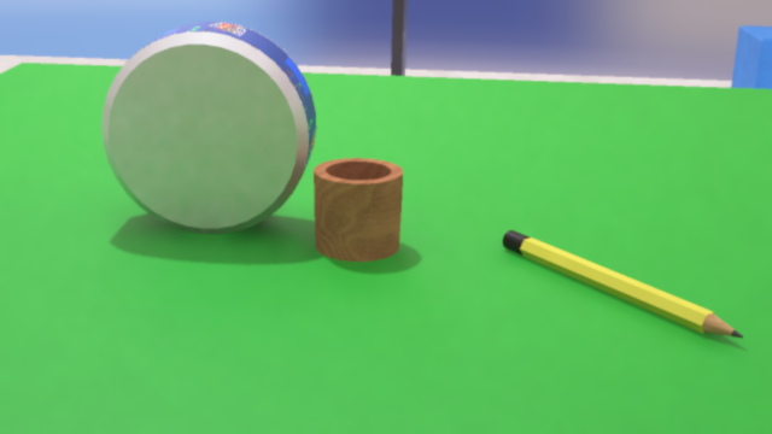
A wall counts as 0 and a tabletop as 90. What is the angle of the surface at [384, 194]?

approximately 1 deg

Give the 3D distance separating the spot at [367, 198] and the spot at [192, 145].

approximately 0.076 m

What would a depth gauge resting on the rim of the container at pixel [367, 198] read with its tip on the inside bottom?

approximately 0.025 m

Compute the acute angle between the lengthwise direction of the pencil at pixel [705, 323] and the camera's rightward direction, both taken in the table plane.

approximately 53 deg

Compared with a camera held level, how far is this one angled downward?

approximately 19 deg

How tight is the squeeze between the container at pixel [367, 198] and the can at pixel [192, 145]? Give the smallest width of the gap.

approximately 0.005 m

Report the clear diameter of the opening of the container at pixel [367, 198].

approximately 0.026 m

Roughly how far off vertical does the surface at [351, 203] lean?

approximately 1 deg

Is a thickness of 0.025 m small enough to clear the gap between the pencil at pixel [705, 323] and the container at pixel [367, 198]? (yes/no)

yes

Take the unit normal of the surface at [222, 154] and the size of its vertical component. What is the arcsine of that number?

approximately 0 deg

